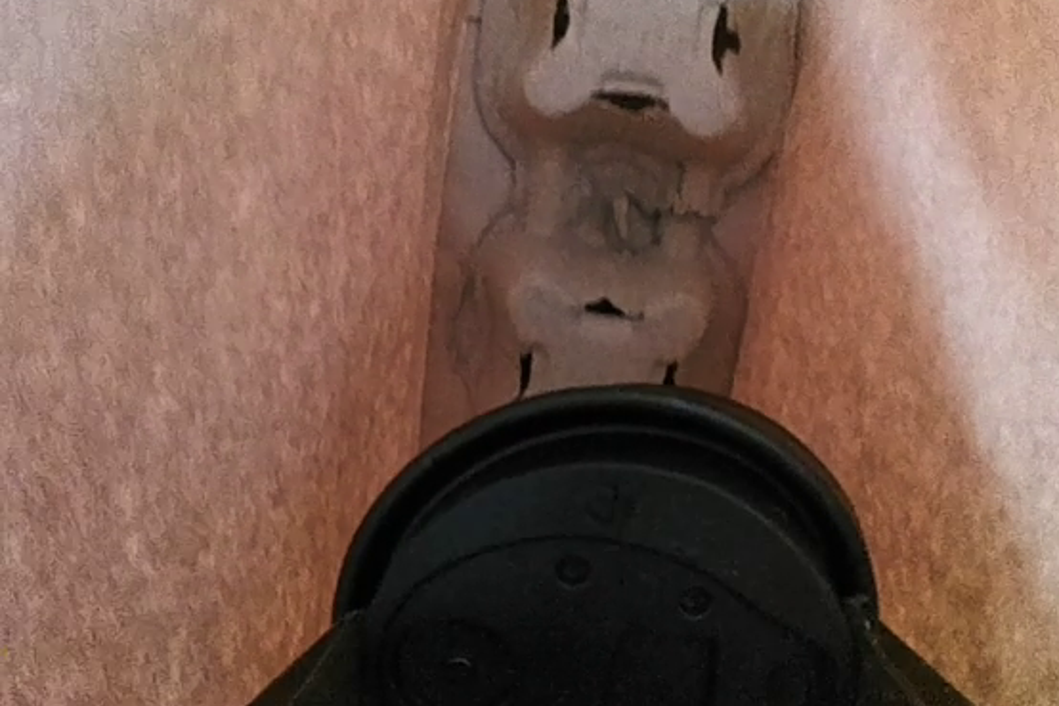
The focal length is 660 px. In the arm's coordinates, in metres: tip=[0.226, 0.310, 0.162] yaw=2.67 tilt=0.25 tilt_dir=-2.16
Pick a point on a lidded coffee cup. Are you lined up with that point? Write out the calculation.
Lidded coffee cup: pixel (608, 592)
Where the gripper would land: (603, 652)
Gap right in the image ≈ 0.000 m
Gap up in the image ≈ 0.019 m
Image right, in the arm's axes = (cos(yaw), sin(yaw)) = (cos(2.67), sin(2.67)) = (-0.891, 0.454)
Image up, in the arm's axes = (-sin(yaw), cos(yaw)) = (-0.454, -0.891)
Move = gap right × image right + gap up × image up = 0.000 × (-0.891, 0.454) + 0.019 × (-0.454, -0.891) = (-0.009, -0.017) m
Goal = tip + move = (0.226, 0.310) + (-0.009, -0.017) = (0.217, 0.293) m
Distance to move = √((-0.009)² + (-0.017)²) = 0.019 m
Lined up (within 0.02 m)? 0.019 < 0.02, so yes
